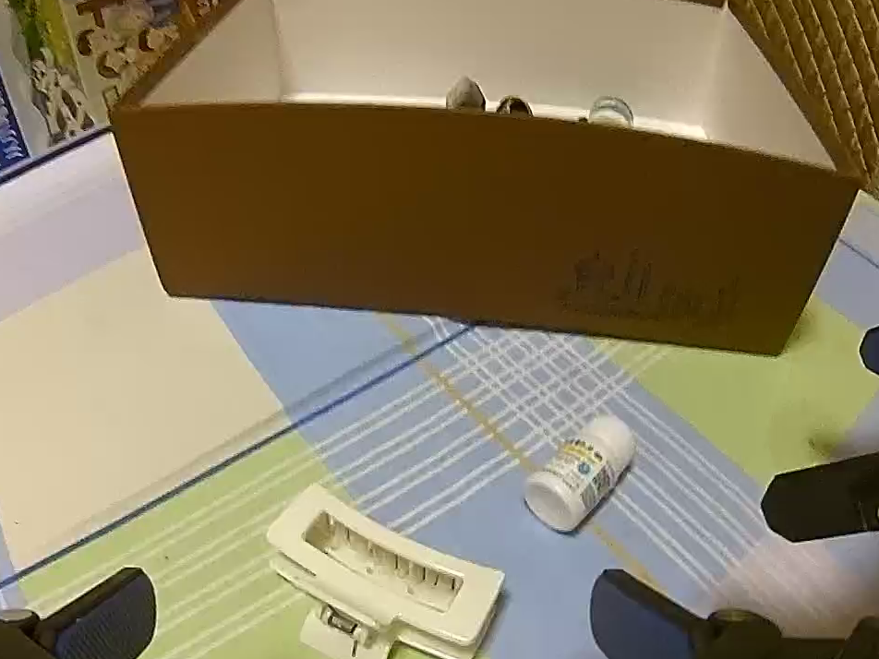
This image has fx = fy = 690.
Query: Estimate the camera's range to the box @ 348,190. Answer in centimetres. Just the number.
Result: 29.6
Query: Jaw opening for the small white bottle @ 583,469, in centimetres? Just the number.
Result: 2.7
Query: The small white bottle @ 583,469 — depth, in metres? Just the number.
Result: 0.260
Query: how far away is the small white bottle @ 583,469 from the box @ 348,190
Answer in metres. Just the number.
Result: 0.157
